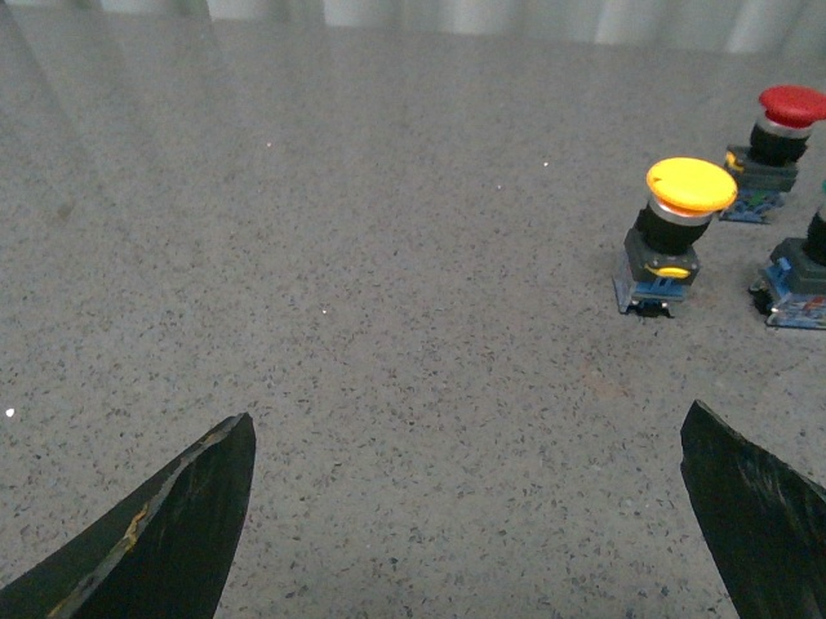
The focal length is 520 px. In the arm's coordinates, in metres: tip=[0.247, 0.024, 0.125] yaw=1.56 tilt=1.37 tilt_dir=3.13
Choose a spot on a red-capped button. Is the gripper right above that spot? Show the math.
Red-capped button: pixel (793, 106)
Spot straight below the gripper: (433, 616)
Gap right in the image ≈ 0.203 m
Gap up in the image ≈ 0.229 m
Image right, in the arm's axes = (cos(yaw), sin(yaw)) = (cos(1.56), sin(1.56)) = (0.011, 1.000)
Image up, in the arm's axes = (-sin(yaw), cos(yaw)) = (-1.000, 0.011)
Move = gap right * image right + gap up * image up = 0.203 * (0.011, 1.000) + 0.229 * (-1.000, 0.011) = (-0.227, 0.206) m
New position = tip + move = (0.247, 0.024) + (-0.227, 0.206) = (0.020, 0.230) m
Length of the move = sqrt((-0.227)^2 + 0.206^2) = 0.307 m
Lined up (within 0.02 m)? 0.307 >= 0.02, so no
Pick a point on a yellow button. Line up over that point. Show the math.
Yellow button: pixel (692, 186)
Spot straight below the gripper: (433, 616)
Gap right in the image ≈ 0.115 m
Gap up in the image ≈ 0.146 m
Image right, in the arm's axes = (cos(yaw), sin(yaw)) = (cos(1.56), sin(1.56)) = (0.011, 1.000)
Image up, in the arm's axes = (-sin(yaw), cos(yaw)) = (-1.000, 0.011)
Move = gap right * image right + gap up * image up = 0.115 * (0.011, 1.000) + 0.146 * (-1.000, 0.011) = (-0.145, 0.117) m
New position = tip + move = (0.247, 0.024) + (-0.145, 0.117) = (0.102, 0.141) m
Length of the move = sqrt((-0.145)^2 + 0.117^2) = 0.186 m
Lined up before the move (within 0.02 m)? 0.186 >= 0.02, so no
